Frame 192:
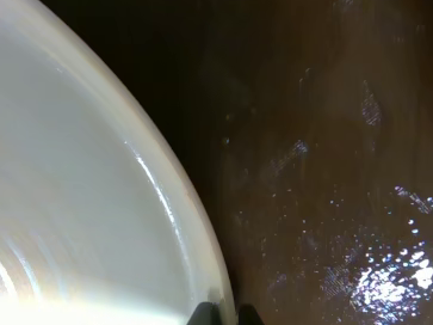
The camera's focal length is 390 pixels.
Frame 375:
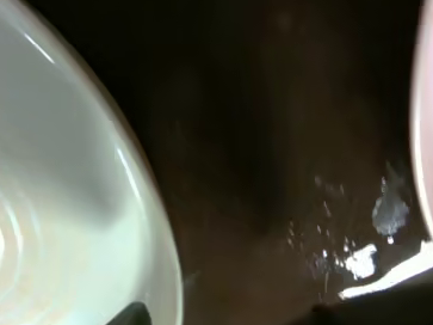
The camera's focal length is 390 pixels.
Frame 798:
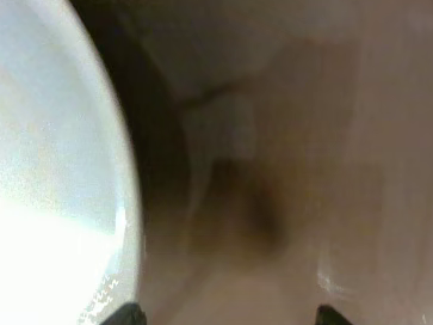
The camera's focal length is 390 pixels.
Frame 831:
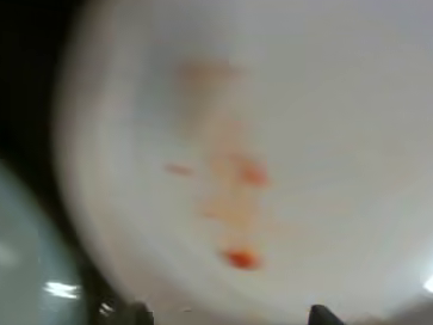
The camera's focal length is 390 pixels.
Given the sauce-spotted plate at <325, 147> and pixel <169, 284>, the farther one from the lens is pixel <169, 284>.
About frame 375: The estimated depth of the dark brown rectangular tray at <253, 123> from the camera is 10.2 cm.
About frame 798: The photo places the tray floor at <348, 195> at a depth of 11.0 cm.
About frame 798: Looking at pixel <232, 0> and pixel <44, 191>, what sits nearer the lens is pixel <232, 0>.
